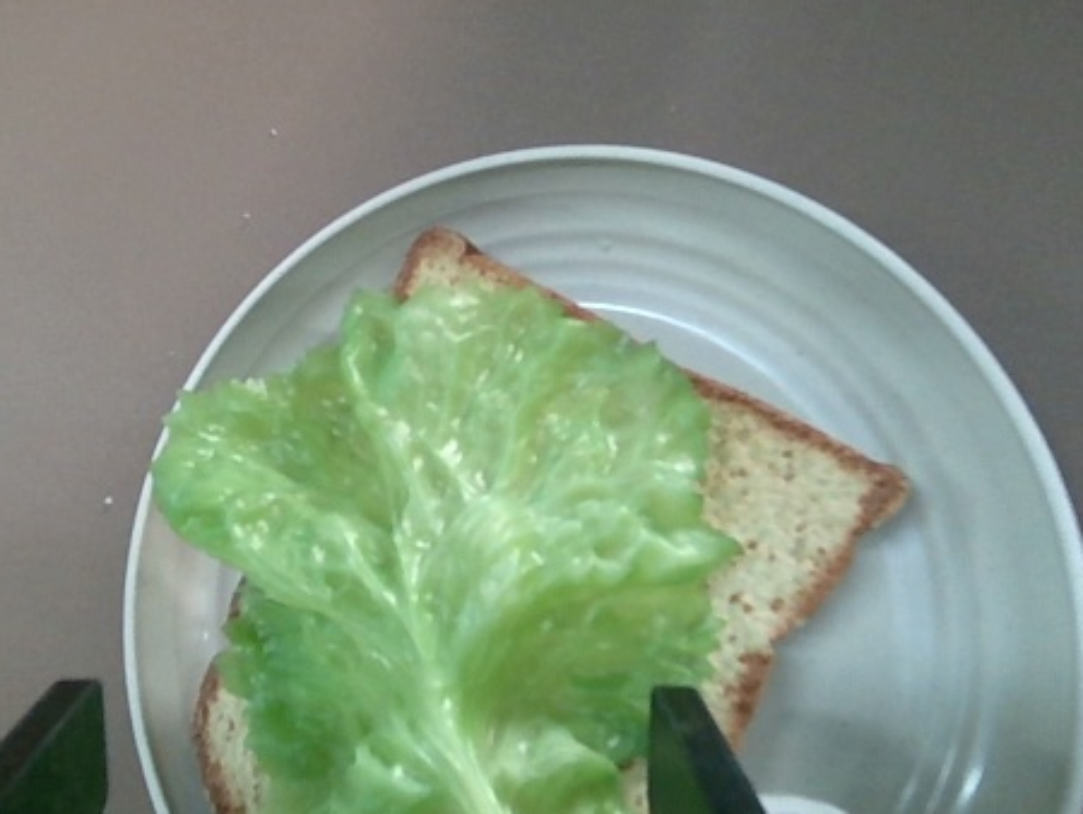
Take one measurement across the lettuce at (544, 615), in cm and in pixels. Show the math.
True size ≈ 10.0 cm
Edge pixels: (237, 615), (711, 615)
Size in the image = 711 − 237 = 474 px
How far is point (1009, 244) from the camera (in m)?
0.203
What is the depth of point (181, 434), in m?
0.201
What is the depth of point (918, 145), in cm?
21.3
